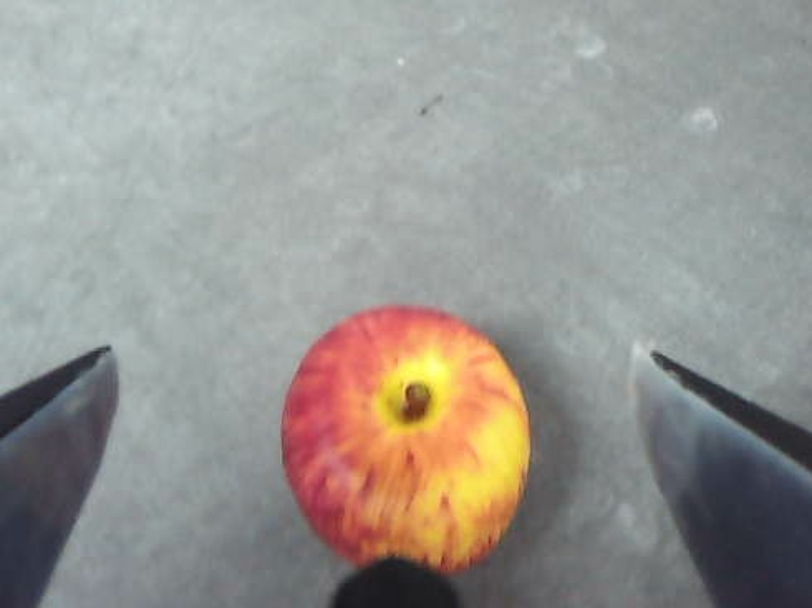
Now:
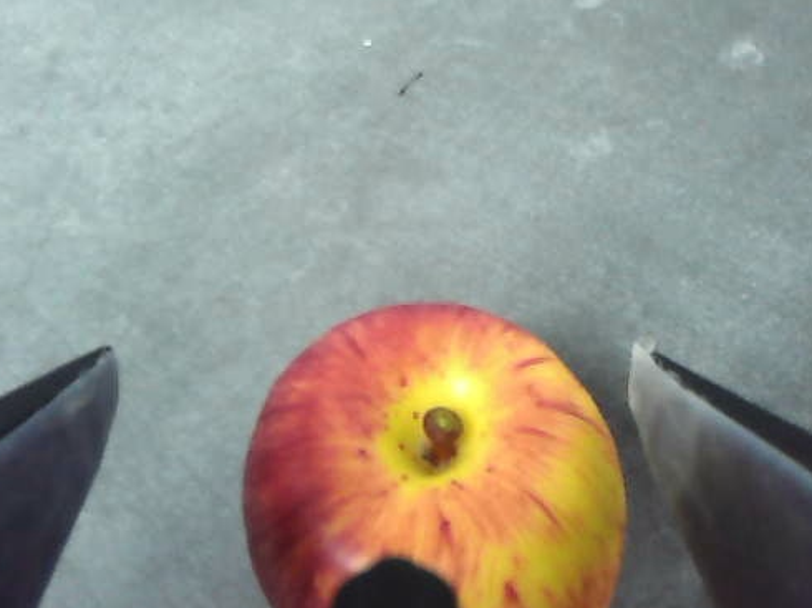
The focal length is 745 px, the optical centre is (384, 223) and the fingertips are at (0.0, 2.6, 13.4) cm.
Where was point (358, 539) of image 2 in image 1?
[356, 459]
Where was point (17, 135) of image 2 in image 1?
[105, 103]
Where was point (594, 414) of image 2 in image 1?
[517, 398]
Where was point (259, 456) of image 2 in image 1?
[296, 398]
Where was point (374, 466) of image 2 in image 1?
[371, 414]
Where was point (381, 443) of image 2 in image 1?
[377, 400]
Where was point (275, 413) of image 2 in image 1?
[309, 371]
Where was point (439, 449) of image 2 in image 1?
[413, 409]
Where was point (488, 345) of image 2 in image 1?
[455, 344]
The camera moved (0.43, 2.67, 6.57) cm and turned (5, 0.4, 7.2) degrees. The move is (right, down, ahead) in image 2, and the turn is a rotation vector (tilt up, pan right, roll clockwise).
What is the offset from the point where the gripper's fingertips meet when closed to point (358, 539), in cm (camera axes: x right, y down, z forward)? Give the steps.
In image 1: (356, 459)
Lens distortion: small
Corrected for the turn = (356, 459) rotated by (-5, -0.4, -7.2) degrees = (385, 535)
Disparity in x = 385 - 358 = 27 px
Pixels from centre = 385 - 384 = 1 px
Depth = (focal length × move right - pixels from centre × move ahead) / disparity = (745 × 0.43 - 1 × 6.57) / 27 = (320.35 - 6.57) / 27 = 313.78 / 27 = 11.6 cm
Right of the camera = (x - centre x) × depth / focal length = (358 - 384) × 11.6 / 745 = -0.4 cm
Down from the camera = (y - centre y) × depth / focal length = (539 - 223) × 11.6 / 745 = 4.9 cm
From the fingertips = (right, down, depth) - fingertips = (-0.4, 4.9, 11.6) - (0.0, 2.6, 13.4) = (-0.4, 2.3, -1.8) cm
Between the fingers? maybe
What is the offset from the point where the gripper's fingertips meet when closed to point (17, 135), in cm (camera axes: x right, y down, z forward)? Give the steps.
In image 1: (105, 103)
Lens distortion: small
Corrected for the turn = (105, 103) rotated by (-5, -0.4, -7.2) degrees = (93, 204)
Disparity in x = 93 - 17 = 76 px
Pixels from centre = 93 - 384 = -291 px
Depth = (focal length × move right - pixels from centre × move ahead) / disparity = (745 × 0.43 - (-291) × 6.57) / 76 = (320.35 - (-1911.87)) / 76 = 2232.22 / 76 = 29.4 cm
Right of the camera = (x - centre x) × depth / focal length = (17 - 384) × 29.4 / 745 = -14.5 cm
Down from the camera = (y - centre y) × depth / focal length = (135 - 223) × 29.4 / 745 = -3.5 cm
From the fingertips = (right, down, depth) - fingertips = (-14.5, -3.5, 29.4) - (0.0, 2.6, 13.4) = (-14.5, -6.1, 16.0) cm
Between the fingers? no
